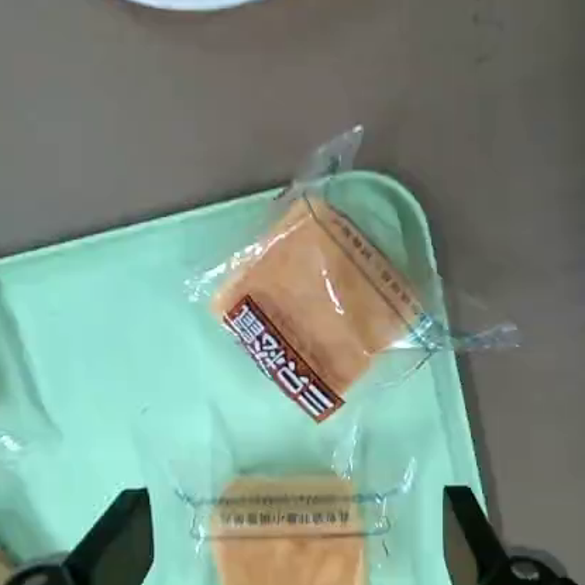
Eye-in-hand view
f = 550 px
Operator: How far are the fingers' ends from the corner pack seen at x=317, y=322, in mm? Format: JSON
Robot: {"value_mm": 90}
